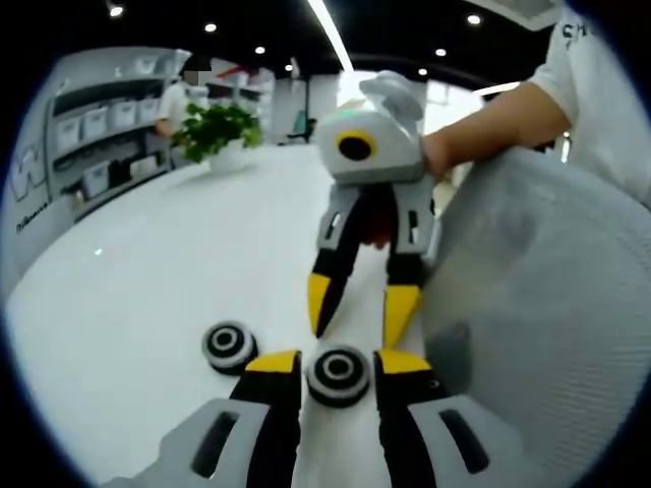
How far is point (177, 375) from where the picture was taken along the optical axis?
11.7cm

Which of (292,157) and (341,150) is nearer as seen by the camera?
(341,150)

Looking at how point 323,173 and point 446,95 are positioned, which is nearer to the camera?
point 323,173

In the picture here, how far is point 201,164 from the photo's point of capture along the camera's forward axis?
1.03 m

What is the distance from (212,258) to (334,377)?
220 millimetres

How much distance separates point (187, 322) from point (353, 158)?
0.20 metres

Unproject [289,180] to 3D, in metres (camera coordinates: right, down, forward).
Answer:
(-0.125, -0.201, 0.596)

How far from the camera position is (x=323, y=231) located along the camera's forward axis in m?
0.18

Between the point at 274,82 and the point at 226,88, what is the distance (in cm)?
186.5

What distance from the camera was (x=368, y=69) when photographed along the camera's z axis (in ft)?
12.08

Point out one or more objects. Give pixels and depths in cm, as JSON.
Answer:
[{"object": "green plant", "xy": [215, 126], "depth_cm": 56.6}]

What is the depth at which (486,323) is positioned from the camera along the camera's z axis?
0.14 meters

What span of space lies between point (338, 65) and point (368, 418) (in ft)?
18.86

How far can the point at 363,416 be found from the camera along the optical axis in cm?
11.1

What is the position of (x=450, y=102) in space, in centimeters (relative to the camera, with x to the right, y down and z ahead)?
(274.4, -344.6, 361.6)

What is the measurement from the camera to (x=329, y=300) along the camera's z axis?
163 mm

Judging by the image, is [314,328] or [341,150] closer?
[341,150]

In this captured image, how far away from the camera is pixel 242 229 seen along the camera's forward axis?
0.33 m
